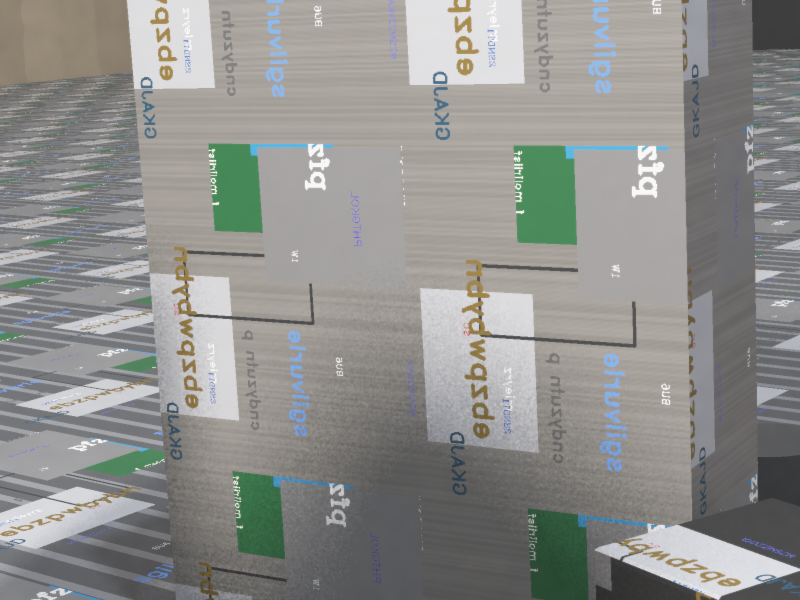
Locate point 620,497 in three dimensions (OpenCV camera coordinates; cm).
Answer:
(6.4, 5.8, 49.2)

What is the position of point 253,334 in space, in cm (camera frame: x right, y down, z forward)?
(-4.8, 1.1, 54.8)

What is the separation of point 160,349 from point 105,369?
0.488 meters

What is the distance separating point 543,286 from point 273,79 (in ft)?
0.358

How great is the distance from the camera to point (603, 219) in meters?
0.478

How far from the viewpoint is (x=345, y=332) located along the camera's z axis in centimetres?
53.0

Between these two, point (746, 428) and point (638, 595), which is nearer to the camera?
point (638, 595)

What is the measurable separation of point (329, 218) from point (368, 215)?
14 mm

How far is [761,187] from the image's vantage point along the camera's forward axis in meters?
1.702

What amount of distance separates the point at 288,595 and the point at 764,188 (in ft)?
4.002

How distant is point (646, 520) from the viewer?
1.604ft

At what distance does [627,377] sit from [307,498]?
0.124 meters

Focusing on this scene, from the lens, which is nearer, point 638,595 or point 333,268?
point 638,595

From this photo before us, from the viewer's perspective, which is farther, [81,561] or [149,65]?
[81,561]

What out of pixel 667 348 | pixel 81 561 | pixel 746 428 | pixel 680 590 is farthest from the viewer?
pixel 81 561

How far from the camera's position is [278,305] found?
1.774 feet

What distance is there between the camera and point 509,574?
516mm

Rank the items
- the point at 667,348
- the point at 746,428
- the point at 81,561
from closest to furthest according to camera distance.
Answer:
the point at 667,348, the point at 746,428, the point at 81,561

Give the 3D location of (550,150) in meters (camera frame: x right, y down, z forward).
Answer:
(0.043, -0.043, 0.482)

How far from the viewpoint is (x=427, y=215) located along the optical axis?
0.506 metres

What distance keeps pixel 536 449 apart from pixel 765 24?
3.780 metres

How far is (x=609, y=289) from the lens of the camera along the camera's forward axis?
0.481 metres

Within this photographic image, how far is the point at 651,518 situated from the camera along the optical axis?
1.601ft
